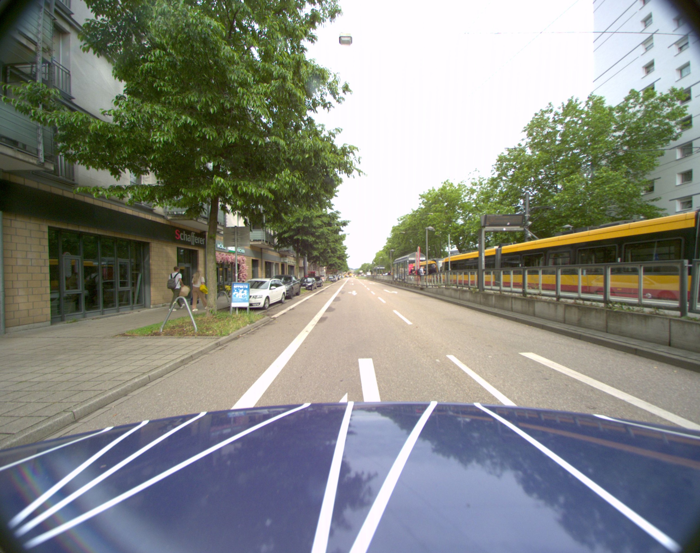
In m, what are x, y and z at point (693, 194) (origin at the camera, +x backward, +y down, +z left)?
(-24.69, -8.47, -34.40)

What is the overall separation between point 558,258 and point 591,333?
13801 millimetres

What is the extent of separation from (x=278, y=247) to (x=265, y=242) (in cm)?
347

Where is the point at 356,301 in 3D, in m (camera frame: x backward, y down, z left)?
(-15.43, 1.38, -0.29)

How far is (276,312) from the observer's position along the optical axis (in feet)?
38.9

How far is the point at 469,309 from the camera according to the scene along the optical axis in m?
10.0

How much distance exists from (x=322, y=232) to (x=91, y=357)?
1707 centimetres

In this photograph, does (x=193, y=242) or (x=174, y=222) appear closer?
(x=174, y=222)

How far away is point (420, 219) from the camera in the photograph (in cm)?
4659

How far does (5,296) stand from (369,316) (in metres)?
10.4

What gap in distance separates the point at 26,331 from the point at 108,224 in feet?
13.4

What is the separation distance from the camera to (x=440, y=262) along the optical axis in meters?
33.3

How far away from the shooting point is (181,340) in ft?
20.8

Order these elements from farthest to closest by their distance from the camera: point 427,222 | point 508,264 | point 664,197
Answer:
point 427,222 → point 664,197 → point 508,264

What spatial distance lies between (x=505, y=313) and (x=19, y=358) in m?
12.5

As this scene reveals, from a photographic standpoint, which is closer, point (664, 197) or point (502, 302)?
point (502, 302)

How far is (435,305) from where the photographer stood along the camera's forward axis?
1244 centimetres

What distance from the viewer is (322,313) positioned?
1117 cm

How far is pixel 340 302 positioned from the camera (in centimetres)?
1506

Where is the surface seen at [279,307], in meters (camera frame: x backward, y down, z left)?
(-13.63, 1.58, 4.01)

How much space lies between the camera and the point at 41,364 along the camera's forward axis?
4.65 m

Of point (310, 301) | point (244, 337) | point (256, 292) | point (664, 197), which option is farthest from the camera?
point (664, 197)

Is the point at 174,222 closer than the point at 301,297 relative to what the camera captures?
Yes
